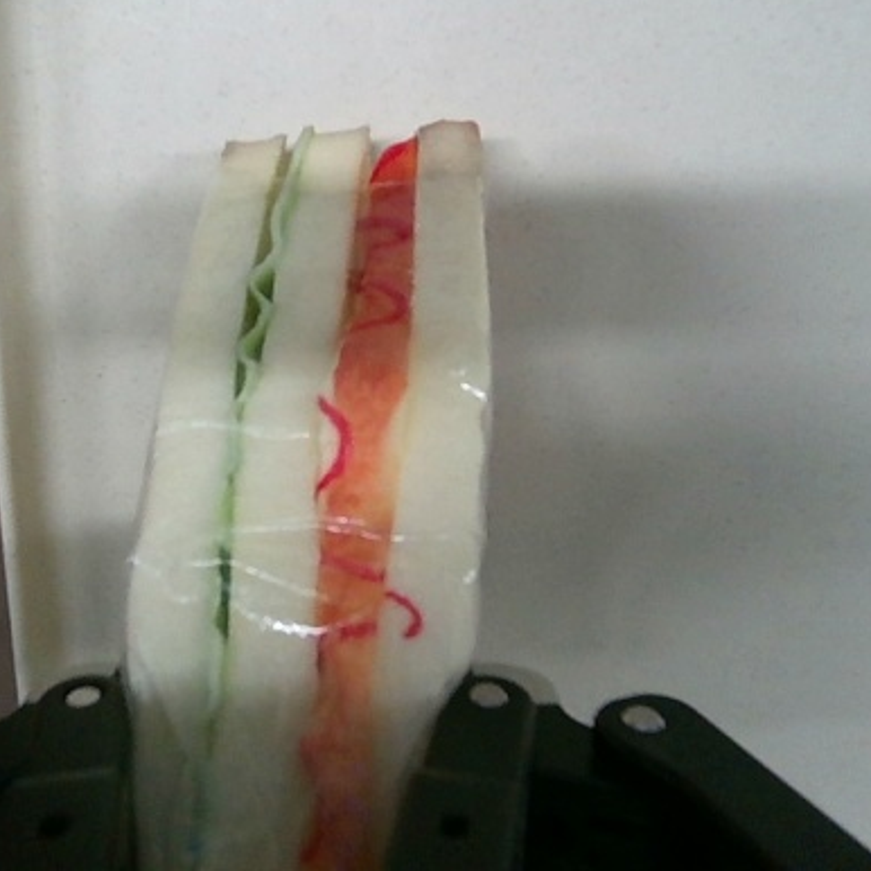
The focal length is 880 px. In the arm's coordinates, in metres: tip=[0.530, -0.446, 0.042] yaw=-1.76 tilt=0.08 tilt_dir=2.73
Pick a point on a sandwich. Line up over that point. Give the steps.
Sandwich: at (321, 488)
Where the gripper would land: (328, 524)
Offset right in the image: about 0.006 m
Offset up in the image: about 0.045 m
Image right, in the arm's axes = (cos(yaw), sin(yaw)) = (cos(-1.76), sin(-1.76)) = (-0.188, -0.982)
Image up, in the arm's axes = (-sin(yaw), cos(yaw)) = (0.982, -0.188)
Move = offset right * image right + offset up * image up = 0.006 * (-0.188, -0.982) + 0.045 * (0.982, -0.188) = (0.043, -0.014) m
Target = tip + move = (0.530, -0.446) + (0.043, -0.014) = (0.573, -0.460) m
Distance to move = sqrt(0.043^2 + (-0.014)^2) = 0.045 m
Lined up before moving (within 0.02 m)? 0.045 >= 0.02, so no
